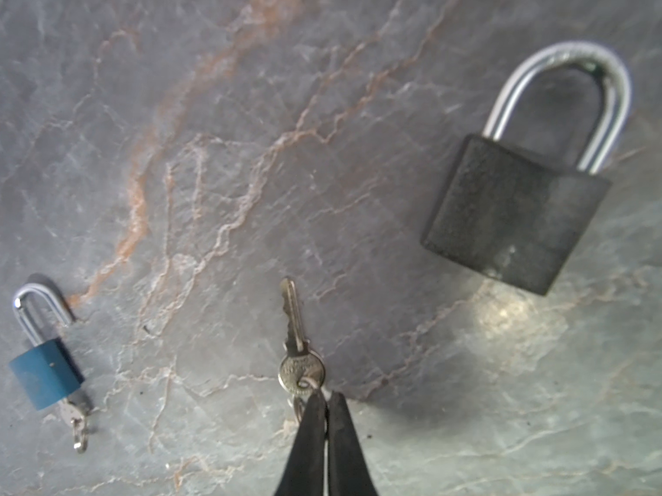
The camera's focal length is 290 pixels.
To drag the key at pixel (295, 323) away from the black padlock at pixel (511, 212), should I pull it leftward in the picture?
yes
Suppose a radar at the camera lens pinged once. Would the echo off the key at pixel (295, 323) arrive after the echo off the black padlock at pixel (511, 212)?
yes
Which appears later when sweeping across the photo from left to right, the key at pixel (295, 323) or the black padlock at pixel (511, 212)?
the black padlock
